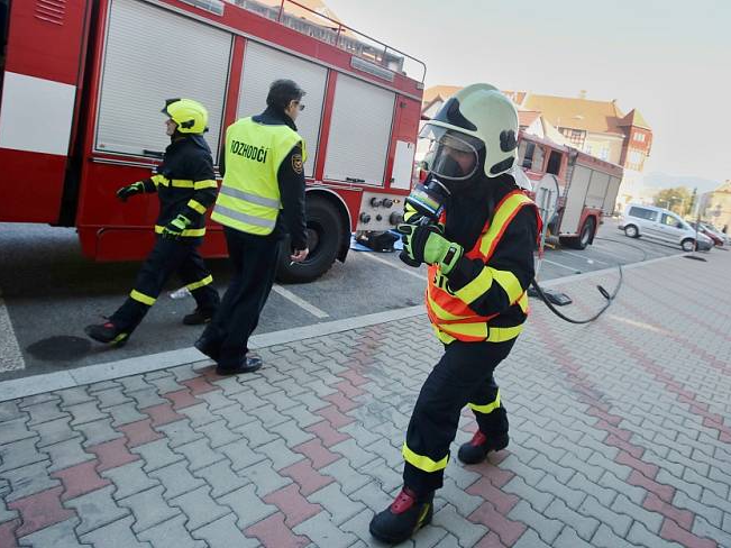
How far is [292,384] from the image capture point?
3.77 metres

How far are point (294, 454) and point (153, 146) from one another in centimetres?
335

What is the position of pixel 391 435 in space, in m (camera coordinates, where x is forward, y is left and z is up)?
(3.30, -0.17, -1.02)

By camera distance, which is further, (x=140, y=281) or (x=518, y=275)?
(x=140, y=281)

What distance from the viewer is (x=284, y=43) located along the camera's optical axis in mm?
5696

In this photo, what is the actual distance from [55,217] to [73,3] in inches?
66.9

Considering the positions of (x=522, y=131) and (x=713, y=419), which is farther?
(x=522, y=131)

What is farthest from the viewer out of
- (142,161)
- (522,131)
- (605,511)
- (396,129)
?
(522,131)

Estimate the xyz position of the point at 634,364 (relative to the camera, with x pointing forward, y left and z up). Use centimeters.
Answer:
(555, -293, -98)

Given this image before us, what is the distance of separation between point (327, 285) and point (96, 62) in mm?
3418

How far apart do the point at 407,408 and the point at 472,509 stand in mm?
1072

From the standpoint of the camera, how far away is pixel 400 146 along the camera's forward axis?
746 centimetres

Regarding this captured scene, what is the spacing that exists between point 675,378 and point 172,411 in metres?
4.85

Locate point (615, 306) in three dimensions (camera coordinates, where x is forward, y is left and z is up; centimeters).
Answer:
(865, -424, -54)

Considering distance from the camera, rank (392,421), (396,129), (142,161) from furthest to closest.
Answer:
(396,129), (142,161), (392,421)

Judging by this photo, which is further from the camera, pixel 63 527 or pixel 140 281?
pixel 140 281

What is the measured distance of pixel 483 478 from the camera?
2979mm

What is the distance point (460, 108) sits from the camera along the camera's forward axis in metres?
2.18

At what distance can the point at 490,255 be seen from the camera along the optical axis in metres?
2.20

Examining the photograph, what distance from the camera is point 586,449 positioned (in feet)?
11.4

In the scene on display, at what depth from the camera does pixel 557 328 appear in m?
6.54

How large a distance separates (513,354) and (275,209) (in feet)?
9.65

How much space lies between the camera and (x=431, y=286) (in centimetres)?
249
